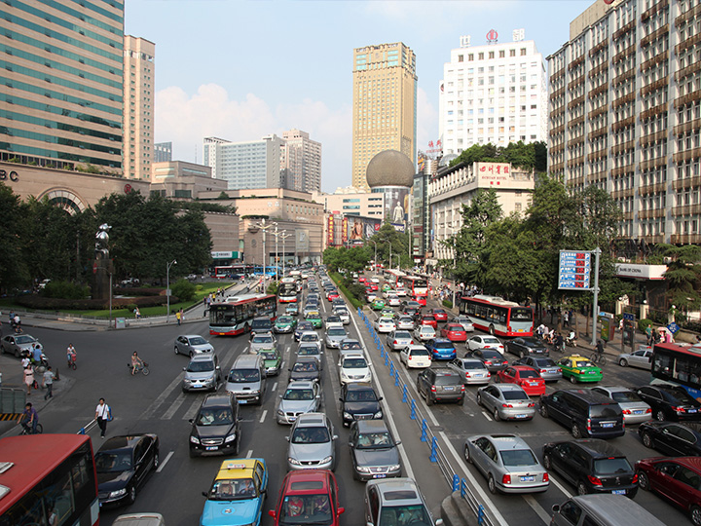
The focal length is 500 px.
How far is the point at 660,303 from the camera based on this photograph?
1799 inches

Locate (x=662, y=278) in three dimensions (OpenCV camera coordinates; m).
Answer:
(27.56, 1.33, 44.09)

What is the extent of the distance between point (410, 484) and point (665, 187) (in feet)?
158

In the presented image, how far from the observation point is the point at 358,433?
14.9 meters

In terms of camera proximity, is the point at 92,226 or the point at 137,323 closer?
the point at 137,323

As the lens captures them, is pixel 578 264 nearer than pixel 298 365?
No

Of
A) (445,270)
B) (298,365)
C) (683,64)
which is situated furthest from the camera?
(445,270)

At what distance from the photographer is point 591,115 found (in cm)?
6096

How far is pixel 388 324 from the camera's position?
133ft

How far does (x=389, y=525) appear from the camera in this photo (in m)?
10.1

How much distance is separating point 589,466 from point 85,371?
2731cm

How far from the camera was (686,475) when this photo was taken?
1248 cm

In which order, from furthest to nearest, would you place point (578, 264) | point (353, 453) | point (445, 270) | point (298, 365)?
point (445, 270) → point (578, 264) → point (298, 365) → point (353, 453)

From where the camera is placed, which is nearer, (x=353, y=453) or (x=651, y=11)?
(x=353, y=453)

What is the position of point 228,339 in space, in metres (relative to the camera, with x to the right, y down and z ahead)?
(-9.76, 6.10, 39.47)

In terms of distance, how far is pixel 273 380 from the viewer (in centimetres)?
2660

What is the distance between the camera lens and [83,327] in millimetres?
45038

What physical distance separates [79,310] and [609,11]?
67681 mm

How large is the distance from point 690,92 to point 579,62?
72.7 ft

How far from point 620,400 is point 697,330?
2479 centimetres

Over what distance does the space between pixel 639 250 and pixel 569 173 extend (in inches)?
743

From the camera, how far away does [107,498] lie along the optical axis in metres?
12.5

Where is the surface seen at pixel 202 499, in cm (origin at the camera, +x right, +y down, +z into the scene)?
(-395, 632, 1324)
